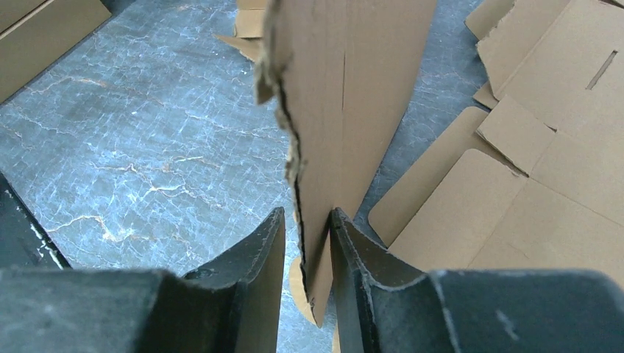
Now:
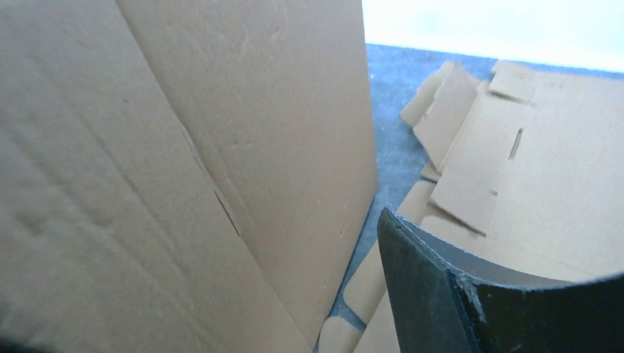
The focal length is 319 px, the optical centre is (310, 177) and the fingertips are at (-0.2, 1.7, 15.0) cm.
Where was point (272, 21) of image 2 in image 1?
out of view
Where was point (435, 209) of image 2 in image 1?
[480, 142]
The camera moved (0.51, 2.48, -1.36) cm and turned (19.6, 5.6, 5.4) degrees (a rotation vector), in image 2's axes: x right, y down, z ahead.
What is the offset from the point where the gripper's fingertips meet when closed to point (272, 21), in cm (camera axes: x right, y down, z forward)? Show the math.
In image 1: out of view, so can't triangulate
Estimated depth: about 13.4 cm
Right of the camera = (x - centre x) * depth / focal length = (272 - 310) * 13.4 / 319 = -1.6 cm
Down from the camera = (y - centre y) * depth / focal length = (21 - 177) * 13.4 / 319 = -6.6 cm
From the fingertips = (right, down, depth) - fingertips = (-1.6, -6.6, 13.4) - (-0.2, 1.7, 15.0) = (-1.4, -8.3, -1.6) cm
Would the fingertips close on that exact spot? no
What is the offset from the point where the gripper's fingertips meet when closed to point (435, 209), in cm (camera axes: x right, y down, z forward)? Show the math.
In image 1: (480, 142)
Lens distortion: small
Without the rotation = (480, 142) rotated by (-19.6, -5.6, -5.4) degrees = (445, 237)
Shift in y = 237 - 209 = 28 px
Pixels from centre = 237 - 177 = 60 px
Depth = (focal length * move down - pixels from centre * move ahead) / shift = (319 * 2.48 - 60 * (-1.36)) / 28 = (791.12 - (-81.6)) / 28 = 872.72 / 28 = 31.2 cm
Right of the camera = (x - centre x) * depth / focal length = (435 - 310) * 31.2 / 319 = 12.2 cm
Down from the camera = (y - centre y) * depth / focal length = (209 - 177) * 31.2 / 319 = 3.1 cm
From the fingertips = (right, down, depth) - fingertips = (12.2, 3.1, 31.2) - (-0.2, 1.7, 15.0) = (12.4, 1.4, 16.2) cm
Would the fingertips close on that exact spot? no
